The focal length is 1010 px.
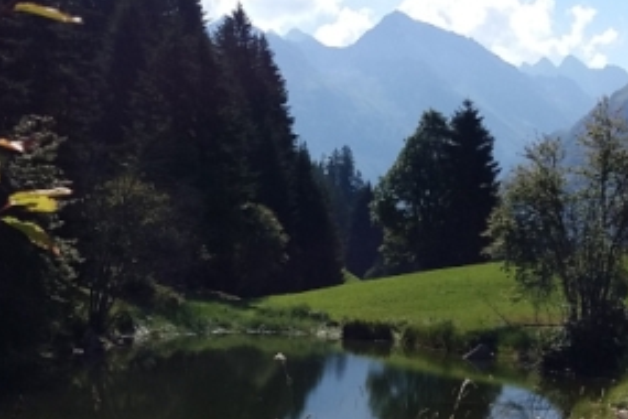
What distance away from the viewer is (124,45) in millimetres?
48318

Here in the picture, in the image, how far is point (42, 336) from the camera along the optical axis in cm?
2303

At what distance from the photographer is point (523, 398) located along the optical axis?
19.6m

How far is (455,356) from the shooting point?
1125 inches

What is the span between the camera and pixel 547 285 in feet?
86.2

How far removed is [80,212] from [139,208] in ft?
14.3

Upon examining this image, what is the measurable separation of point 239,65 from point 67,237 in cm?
3502

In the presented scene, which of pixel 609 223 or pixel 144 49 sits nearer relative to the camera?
pixel 609 223

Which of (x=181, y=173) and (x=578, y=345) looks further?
(x=181, y=173)

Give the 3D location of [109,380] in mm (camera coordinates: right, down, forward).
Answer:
(-4528, 3770, 22178)

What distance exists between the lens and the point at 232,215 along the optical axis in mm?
45525

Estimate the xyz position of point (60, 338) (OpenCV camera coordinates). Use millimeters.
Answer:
(-6852, 3489, 27273)

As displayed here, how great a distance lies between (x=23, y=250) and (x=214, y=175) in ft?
78.2

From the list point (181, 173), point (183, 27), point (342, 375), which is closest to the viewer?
point (342, 375)

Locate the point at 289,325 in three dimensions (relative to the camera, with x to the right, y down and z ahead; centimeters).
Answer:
(-90, 430, 3735)

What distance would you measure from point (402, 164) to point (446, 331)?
30.2 meters

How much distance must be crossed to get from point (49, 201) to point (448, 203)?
55229mm

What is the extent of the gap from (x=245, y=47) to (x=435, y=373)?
40.4 meters

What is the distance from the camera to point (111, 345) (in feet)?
99.0

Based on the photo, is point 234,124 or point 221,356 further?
point 234,124

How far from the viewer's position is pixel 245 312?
39270mm

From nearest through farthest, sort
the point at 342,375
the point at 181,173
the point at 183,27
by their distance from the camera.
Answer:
1. the point at 342,375
2. the point at 181,173
3. the point at 183,27

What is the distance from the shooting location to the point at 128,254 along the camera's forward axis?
3155cm
